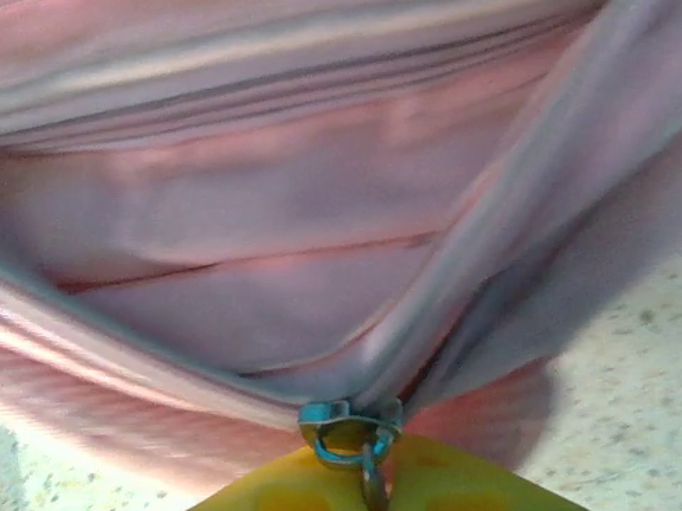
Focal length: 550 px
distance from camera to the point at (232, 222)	144 mm.
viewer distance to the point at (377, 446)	84 mm.
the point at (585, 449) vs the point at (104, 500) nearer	The point at (585, 449).
